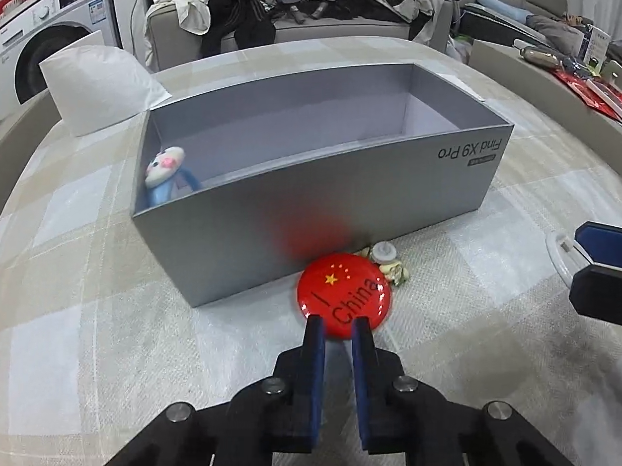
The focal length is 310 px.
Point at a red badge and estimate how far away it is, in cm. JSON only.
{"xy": [342, 288], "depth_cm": 13.0}
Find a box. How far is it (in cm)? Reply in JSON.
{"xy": [309, 165], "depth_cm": 10.1}
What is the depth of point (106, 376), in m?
0.106
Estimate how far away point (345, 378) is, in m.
0.117
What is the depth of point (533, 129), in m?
0.270
